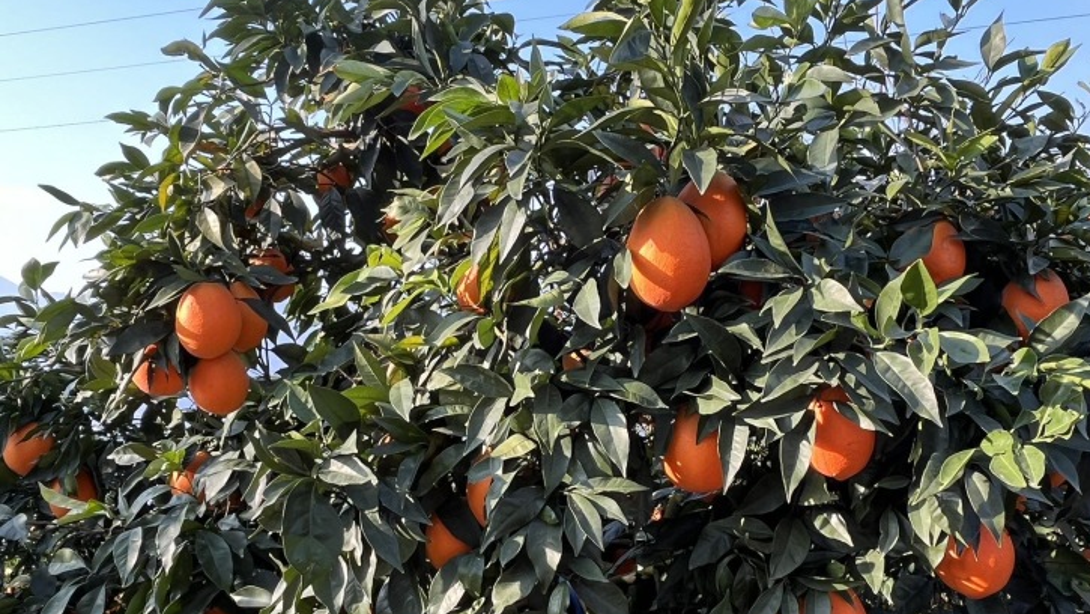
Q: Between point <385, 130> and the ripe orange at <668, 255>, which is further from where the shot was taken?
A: point <385, 130>
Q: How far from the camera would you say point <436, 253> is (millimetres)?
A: 1218 mm
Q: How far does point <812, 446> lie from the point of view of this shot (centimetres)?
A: 99 cm
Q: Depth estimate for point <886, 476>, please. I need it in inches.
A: 42 in
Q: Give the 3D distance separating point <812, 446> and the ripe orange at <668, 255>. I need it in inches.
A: 7 in
